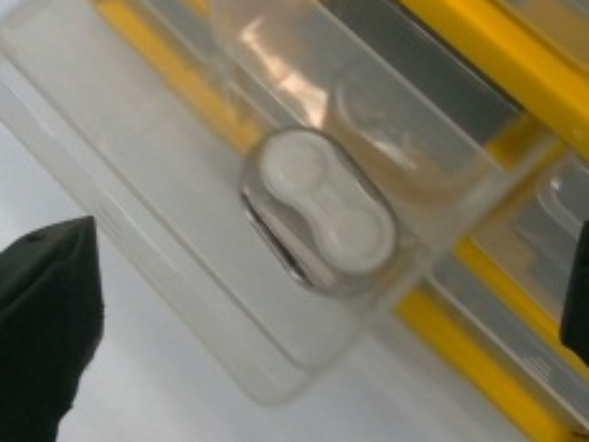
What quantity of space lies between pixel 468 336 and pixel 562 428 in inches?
2.51

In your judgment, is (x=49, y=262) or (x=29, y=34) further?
(x=29, y=34)

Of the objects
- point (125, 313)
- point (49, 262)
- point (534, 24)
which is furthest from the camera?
point (125, 313)

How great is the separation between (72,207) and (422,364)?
223mm

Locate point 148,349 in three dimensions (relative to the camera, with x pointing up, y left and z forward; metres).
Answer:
(-0.072, 0.082, 0.306)

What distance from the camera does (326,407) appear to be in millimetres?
305

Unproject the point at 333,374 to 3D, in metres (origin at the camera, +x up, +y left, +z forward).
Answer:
(-0.086, -0.022, 0.309)

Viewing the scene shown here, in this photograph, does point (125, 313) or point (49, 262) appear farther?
point (125, 313)

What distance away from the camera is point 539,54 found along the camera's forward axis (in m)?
0.13

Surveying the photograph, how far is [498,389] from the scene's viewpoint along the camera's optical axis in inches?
11.43

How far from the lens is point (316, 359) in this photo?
302 millimetres

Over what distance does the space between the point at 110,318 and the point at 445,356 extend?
19.1 centimetres

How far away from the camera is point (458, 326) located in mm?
294

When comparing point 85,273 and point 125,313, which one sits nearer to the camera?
point 85,273

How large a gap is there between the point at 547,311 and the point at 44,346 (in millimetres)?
179

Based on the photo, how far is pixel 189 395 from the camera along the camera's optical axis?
301 mm

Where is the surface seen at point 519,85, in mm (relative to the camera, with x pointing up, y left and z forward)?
(32, -54, 133)

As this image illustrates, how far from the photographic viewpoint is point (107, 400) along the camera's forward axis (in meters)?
0.30

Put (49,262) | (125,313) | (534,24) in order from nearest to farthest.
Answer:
(49,262), (534,24), (125,313)

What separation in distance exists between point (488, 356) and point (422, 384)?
41 mm

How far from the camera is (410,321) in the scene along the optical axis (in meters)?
0.32

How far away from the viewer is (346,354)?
0.31m
